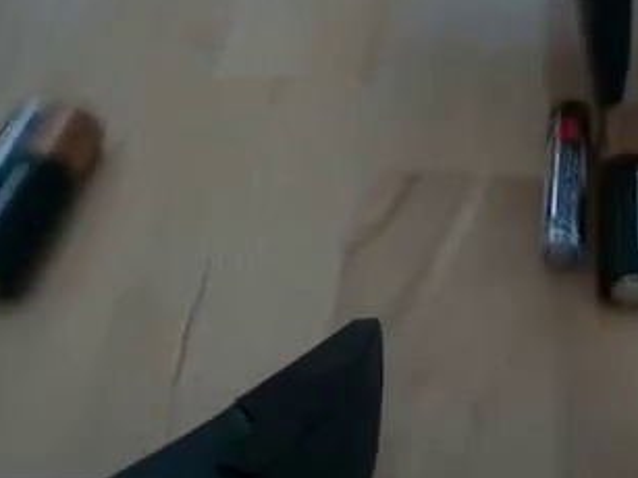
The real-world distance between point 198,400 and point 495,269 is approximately 6.5 centimeters.
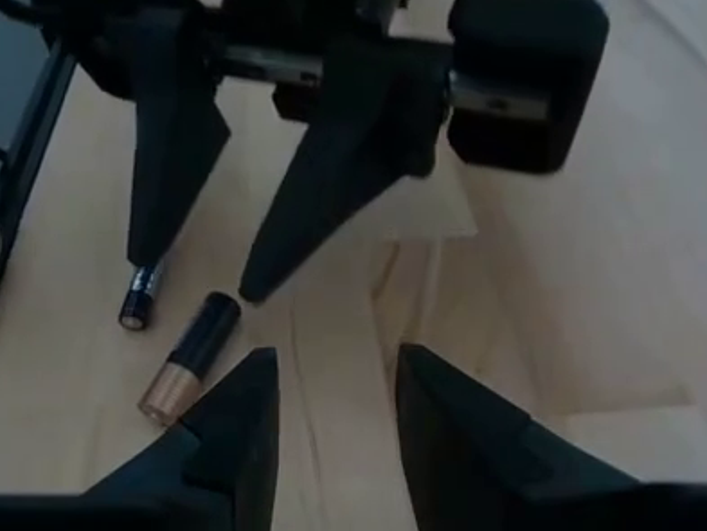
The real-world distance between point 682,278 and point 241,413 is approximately 20.0 centimeters.
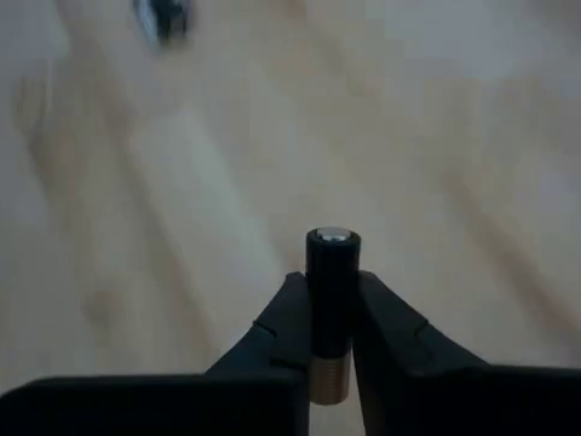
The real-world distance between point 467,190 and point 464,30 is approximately 10.1 centimeters.
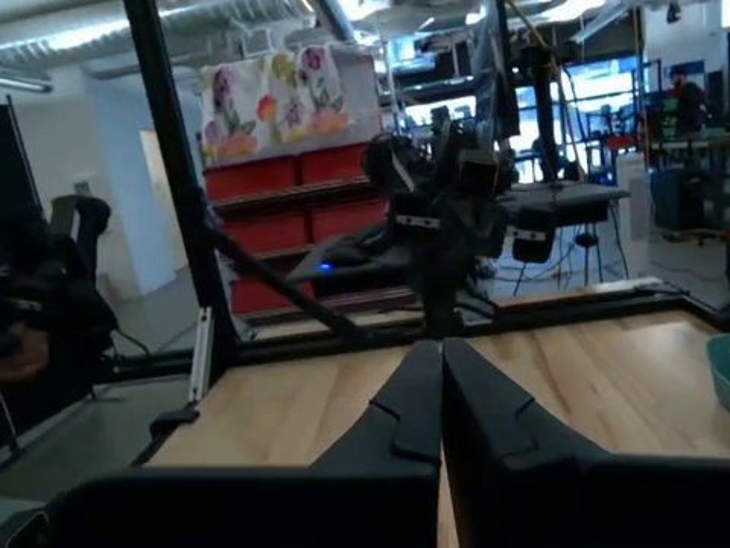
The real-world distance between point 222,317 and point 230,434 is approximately 23.9 centimeters.
